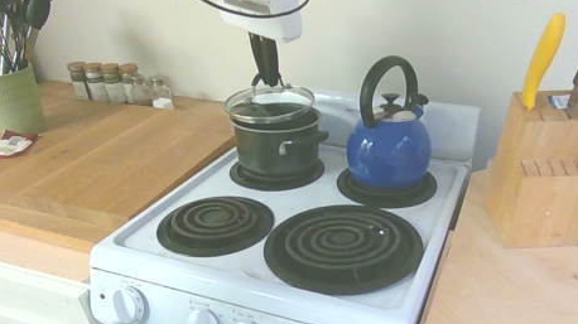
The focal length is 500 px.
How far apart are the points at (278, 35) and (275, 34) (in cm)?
0.7
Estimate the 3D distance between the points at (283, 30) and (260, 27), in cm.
6.6
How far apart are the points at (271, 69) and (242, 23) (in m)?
0.087
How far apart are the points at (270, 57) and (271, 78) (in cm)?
4.0
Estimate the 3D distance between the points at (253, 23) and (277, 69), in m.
0.090
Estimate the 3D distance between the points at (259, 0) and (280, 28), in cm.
5.9
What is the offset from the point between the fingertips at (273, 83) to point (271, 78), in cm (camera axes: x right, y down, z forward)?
0.0, -0.4, -1.7
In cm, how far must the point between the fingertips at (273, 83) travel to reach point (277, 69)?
2.9
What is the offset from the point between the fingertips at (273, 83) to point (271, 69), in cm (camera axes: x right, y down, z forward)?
0.2, -1.6, -2.8
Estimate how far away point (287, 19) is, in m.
0.748
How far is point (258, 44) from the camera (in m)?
0.845
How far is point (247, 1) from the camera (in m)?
0.794
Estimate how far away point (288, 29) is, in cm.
75.5
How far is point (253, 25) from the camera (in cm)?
81.3
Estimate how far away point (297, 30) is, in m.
0.766
